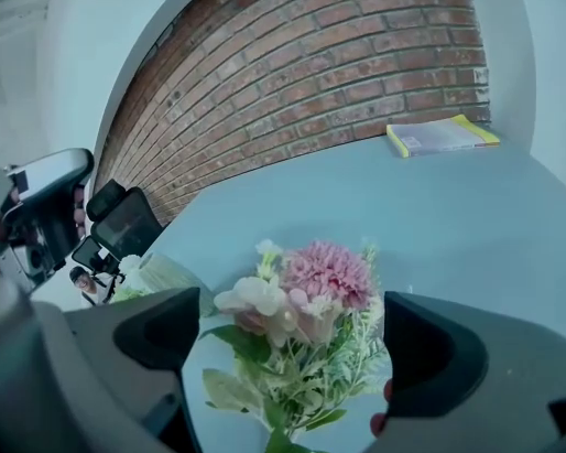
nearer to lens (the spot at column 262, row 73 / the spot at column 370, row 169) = The spot at column 370, row 169
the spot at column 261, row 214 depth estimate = 15.5 inches
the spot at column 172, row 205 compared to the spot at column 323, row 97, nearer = The spot at column 323, row 97
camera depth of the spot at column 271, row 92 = 17.2 inches
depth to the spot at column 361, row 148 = 16.7 inches
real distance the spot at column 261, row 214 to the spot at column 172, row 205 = 42.3 inches
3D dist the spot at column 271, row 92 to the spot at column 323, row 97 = 6.6 inches
